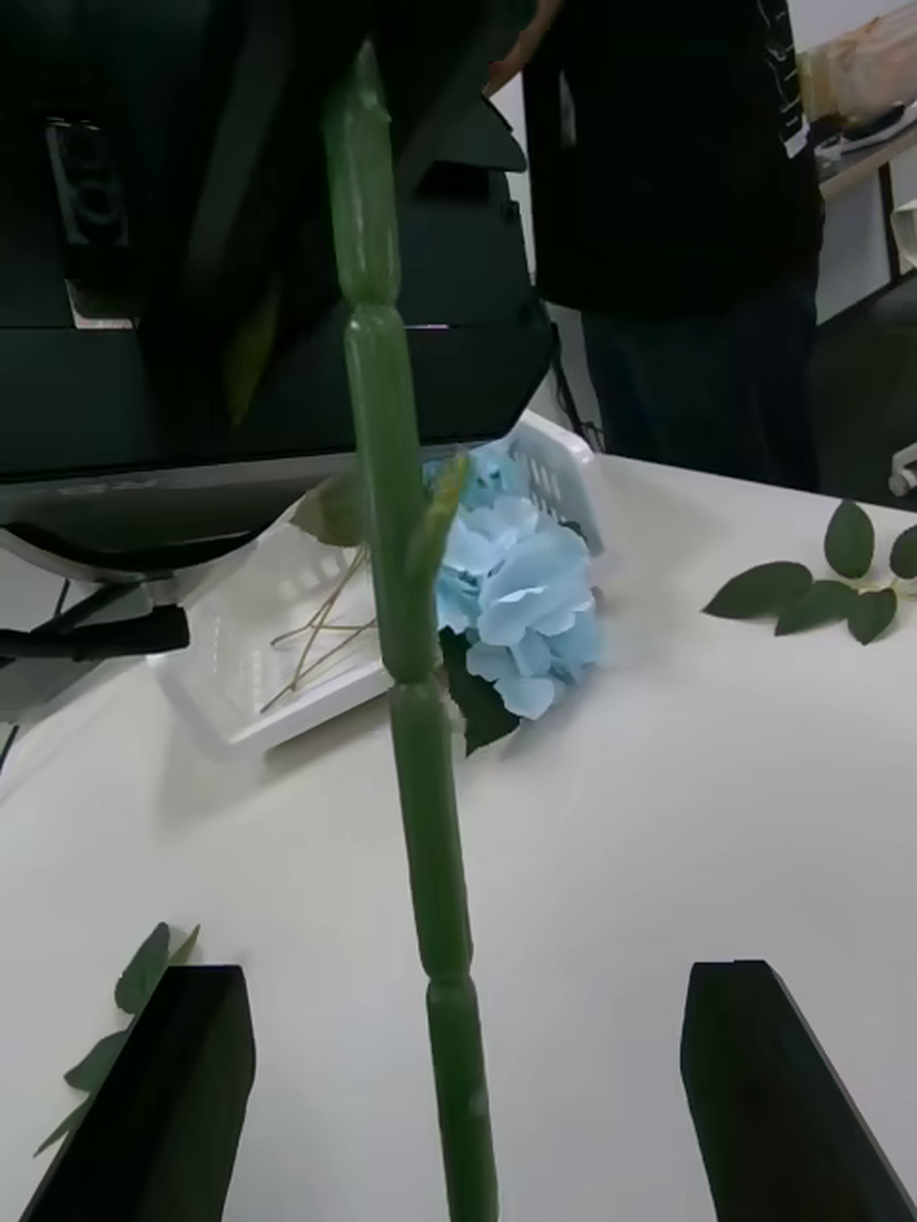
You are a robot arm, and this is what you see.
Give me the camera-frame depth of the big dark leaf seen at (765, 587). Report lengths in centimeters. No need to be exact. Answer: 51
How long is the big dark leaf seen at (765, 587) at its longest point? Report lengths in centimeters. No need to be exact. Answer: 7
